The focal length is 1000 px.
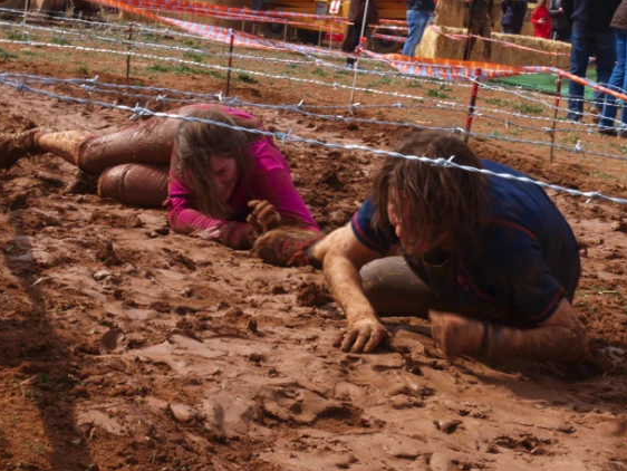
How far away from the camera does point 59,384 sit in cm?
358

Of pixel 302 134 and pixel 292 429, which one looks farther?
pixel 302 134

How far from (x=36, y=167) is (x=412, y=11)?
10.2 m

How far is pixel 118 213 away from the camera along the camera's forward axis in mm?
6368

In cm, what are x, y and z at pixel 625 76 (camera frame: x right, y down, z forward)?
(358, -182, 1149)

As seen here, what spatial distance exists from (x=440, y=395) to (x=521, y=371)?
0.60 metres

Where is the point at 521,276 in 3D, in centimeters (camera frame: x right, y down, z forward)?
(84, 16, 401)

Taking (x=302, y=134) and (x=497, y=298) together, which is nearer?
(x=497, y=298)

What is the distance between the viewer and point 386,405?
388cm

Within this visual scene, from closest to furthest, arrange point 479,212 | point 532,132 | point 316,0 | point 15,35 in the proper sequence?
point 479,212, point 532,132, point 15,35, point 316,0

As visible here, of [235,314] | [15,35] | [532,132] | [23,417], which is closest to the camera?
[23,417]

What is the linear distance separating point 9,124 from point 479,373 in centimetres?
562

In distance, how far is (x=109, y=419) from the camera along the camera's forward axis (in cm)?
337

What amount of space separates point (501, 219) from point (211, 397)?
136cm

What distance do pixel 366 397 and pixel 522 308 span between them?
76 centimetres

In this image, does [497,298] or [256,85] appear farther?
[256,85]

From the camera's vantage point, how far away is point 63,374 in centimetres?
364

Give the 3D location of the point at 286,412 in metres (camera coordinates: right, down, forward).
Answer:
(-0.10, 0.66, 3.71)

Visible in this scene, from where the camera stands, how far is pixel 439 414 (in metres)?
3.84

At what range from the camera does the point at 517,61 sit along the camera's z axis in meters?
20.3

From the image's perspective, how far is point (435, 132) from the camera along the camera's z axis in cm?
417

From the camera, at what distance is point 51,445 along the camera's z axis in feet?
10.2

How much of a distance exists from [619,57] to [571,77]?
92.0 inches
